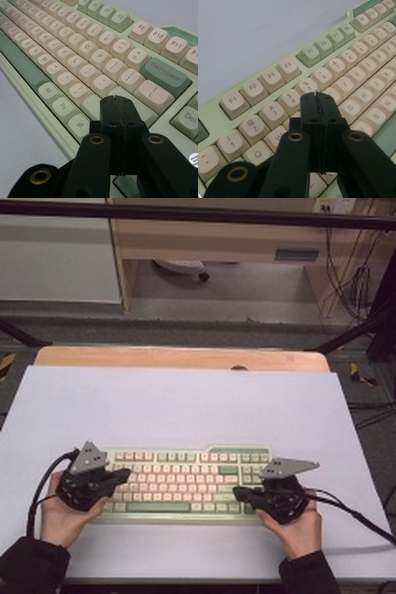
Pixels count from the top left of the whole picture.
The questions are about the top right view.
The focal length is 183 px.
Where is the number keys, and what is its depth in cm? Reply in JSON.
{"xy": [279, 108], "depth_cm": 14.5}
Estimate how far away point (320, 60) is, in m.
0.18
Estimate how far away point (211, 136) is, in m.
0.14
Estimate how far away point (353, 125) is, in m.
0.15
